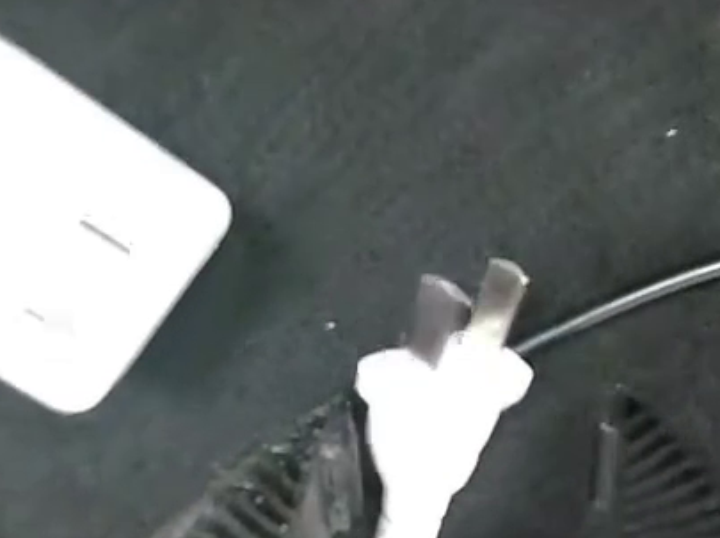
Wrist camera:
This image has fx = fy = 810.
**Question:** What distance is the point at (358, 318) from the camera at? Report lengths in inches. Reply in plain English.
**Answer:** It's 5 in away.

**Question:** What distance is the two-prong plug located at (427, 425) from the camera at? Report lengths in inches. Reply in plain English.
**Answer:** It's 4 in away.

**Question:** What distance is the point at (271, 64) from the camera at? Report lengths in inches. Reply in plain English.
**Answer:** It's 4 in away.

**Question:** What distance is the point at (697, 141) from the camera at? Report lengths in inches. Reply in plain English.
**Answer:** It's 5 in away.

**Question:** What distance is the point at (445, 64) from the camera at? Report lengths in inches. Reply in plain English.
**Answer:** It's 4 in away.

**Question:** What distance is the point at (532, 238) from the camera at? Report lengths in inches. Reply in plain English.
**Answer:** It's 5 in away.

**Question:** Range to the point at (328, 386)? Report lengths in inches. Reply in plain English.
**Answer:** I'd estimate 5 in.

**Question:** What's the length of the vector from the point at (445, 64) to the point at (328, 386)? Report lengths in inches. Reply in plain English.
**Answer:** It's about 2 in.

